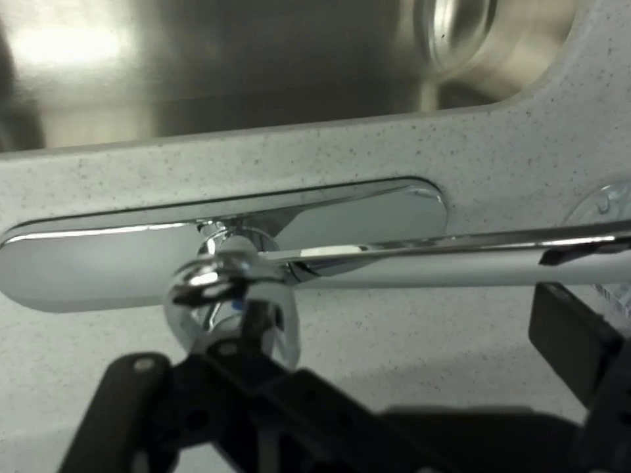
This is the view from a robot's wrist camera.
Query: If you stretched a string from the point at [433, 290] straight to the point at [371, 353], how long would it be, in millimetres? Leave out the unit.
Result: 69
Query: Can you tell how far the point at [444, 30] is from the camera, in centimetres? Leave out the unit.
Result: 36.3
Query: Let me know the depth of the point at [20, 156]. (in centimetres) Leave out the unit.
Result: 23.0
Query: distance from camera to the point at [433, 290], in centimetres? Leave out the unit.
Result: 34.7
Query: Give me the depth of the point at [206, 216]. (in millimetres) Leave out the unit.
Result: 260
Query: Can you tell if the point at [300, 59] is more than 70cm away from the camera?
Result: no
